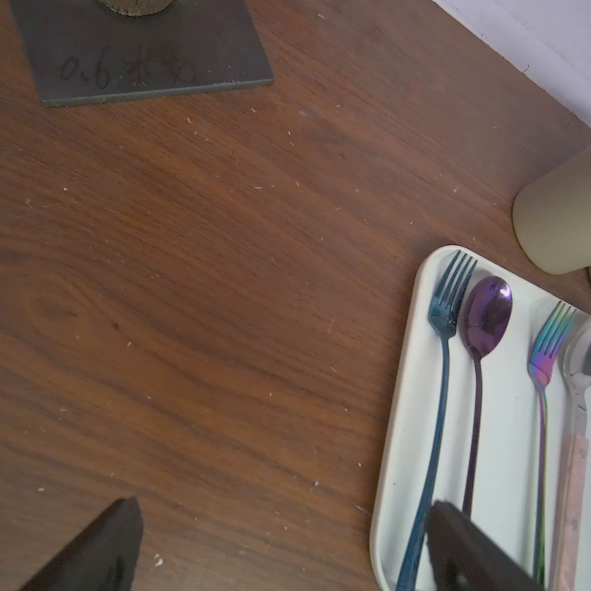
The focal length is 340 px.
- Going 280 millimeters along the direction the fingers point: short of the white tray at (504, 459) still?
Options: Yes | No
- No
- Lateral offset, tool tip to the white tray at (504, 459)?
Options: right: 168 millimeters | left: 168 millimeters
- right: 168 millimeters
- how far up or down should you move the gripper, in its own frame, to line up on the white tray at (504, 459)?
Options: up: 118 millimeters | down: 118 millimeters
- down: 118 millimeters
